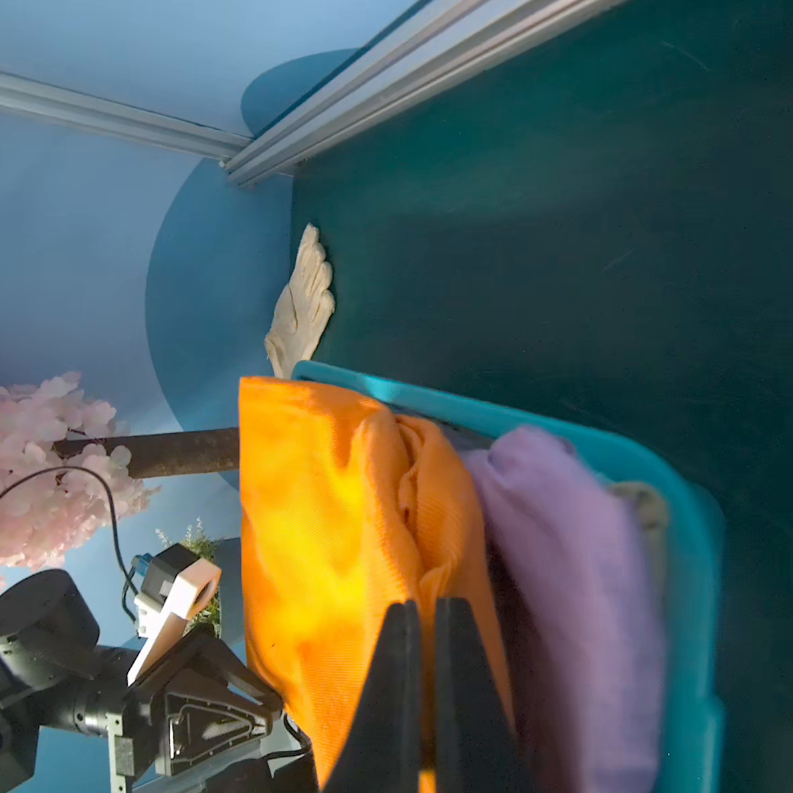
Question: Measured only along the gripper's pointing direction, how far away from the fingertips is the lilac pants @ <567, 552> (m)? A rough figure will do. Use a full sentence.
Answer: In the pointing direction, the distance still to close between the jaws and the lilac pants @ <567, 552> is 0.03 m.

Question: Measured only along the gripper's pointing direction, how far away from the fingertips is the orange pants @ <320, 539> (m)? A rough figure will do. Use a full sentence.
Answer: In the pointing direction, the distance still to close between the jaws and the orange pants @ <320, 539> is 0.15 m.

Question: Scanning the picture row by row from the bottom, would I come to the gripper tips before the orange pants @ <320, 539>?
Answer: Yes.

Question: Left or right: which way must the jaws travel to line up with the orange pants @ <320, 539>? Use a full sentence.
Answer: In this image, the orange pants @ <320, 539> sits on the gripper's left.

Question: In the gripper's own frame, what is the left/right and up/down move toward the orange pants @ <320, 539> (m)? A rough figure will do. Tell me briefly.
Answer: Go 0.05 m to the left and 0.12 m down.

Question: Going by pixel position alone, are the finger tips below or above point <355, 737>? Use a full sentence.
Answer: The finger tips appear above point <355, 737> in the photo.

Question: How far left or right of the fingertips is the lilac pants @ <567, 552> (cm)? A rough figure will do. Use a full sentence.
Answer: The side-to-side move that centers the gripper on the lilac pants @ <567, 552> is 4 cm to the right.

